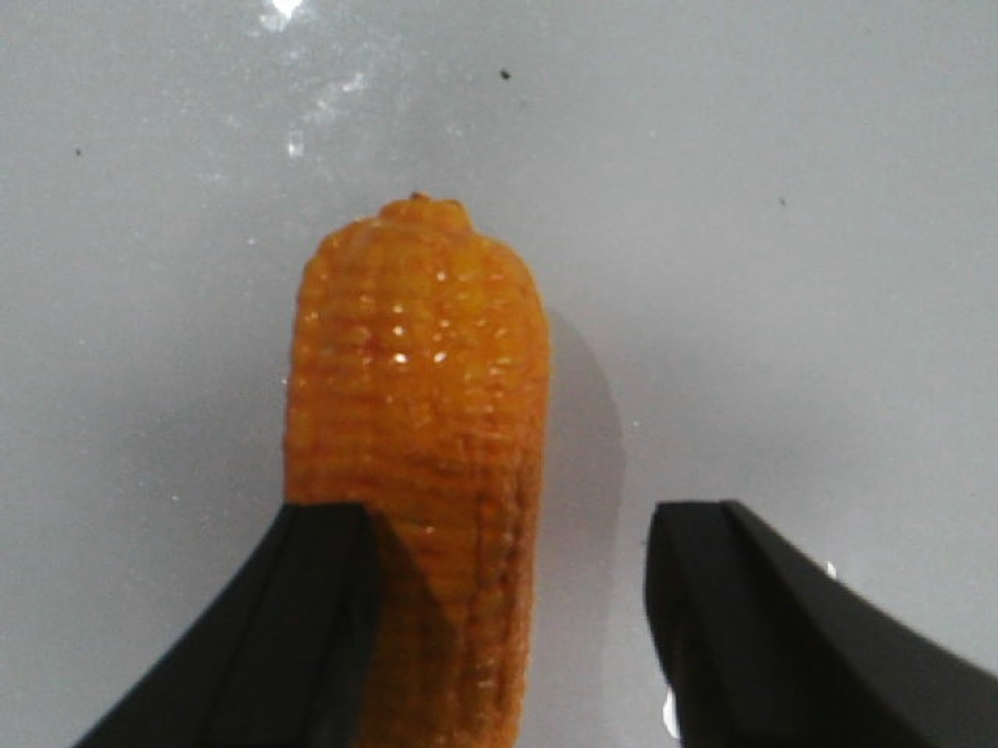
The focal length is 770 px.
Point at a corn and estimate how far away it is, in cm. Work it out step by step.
Pixel: (417, 385)
Opposite edges: (285, 464), (540, 480)
Span in pixels = √((540 - 285)² + (480 - 464)²) = 256 px
Real span ≈ 4.2 cm
Depth = focal length × real span / span in pixels = 770 × 4.2 / 256 = 12.6 cm
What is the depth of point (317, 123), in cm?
17.0
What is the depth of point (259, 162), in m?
0.171
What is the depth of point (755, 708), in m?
0.078
